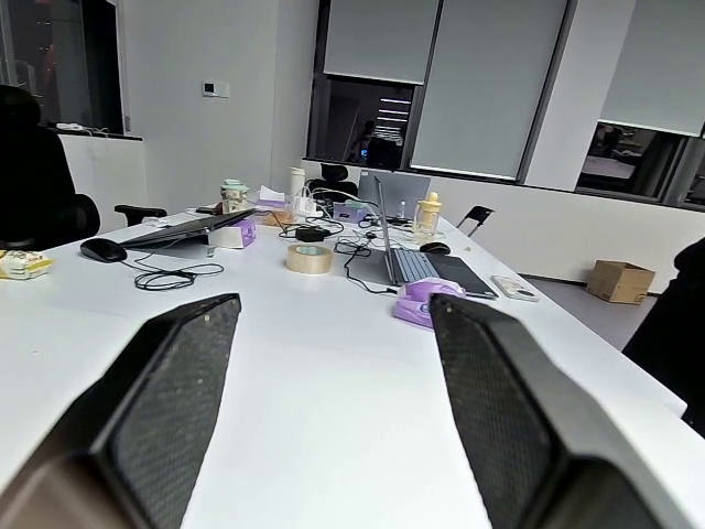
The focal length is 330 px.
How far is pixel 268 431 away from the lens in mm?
329

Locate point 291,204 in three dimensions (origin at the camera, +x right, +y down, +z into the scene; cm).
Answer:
(-20.9, -32.1, 134.9)

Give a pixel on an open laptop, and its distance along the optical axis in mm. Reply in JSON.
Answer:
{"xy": [413, 259], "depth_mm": 951}

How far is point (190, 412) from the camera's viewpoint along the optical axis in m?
0.07

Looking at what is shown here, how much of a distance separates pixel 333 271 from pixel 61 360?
1.755ft

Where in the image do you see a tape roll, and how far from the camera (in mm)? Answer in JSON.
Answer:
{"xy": [308, 257], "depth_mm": 765}

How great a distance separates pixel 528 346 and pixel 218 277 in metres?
0.69

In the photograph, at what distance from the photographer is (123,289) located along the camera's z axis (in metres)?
0.58

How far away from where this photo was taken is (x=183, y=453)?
0.07 metres

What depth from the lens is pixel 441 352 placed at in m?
0.10

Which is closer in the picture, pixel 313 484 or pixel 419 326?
pixel 313 484

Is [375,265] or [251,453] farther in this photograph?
[375,265]

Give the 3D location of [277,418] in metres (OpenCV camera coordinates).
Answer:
(-0.068, 0.140, 0.348)

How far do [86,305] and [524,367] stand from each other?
2.046 feet

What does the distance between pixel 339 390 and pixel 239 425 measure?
0.12m

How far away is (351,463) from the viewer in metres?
0.31

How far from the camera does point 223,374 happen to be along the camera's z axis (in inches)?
3.53

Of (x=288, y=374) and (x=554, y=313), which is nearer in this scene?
(x=288, y=374)

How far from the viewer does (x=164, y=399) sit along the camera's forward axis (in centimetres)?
6.3
